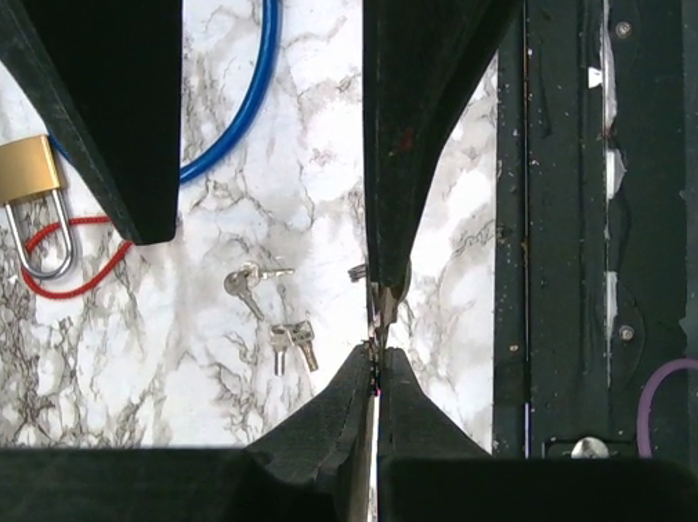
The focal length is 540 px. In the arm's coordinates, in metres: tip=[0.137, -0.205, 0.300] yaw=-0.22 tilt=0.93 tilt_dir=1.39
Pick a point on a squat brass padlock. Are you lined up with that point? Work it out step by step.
Squat brass padlock: pixel (21, 170)
Going straight down, the gripper lands at: (415, 335)
Offset right in the picture ≈ -0.315 m
Offset up in the picture ≈ 0.134 m
Picture right, in the arm's axes = (cos(yaw), sin(yaw)) = (cos(-0.22), sin(-0.22)) = (0.976, -0.218)
Picture up, in the arm's axes = (-sin(yaw), cos(yaw)) = (0.218, 0.976)
Move = offset right × picture right + offset up × picture up = -0.315 × (0.976, -0.218) + 0.134 × (0.218, 0.976) = (-0.278, 0.199) m
New position = tip + move = (0.137, -0.205) + (-0.278, 0.199) = (-0.141, -0.006) m
Length of the move = √((-0.278)² + 0.199²) = 0.342 m
Lined up (within 0.02 m)? 0.342 ≥ 0.02, so no
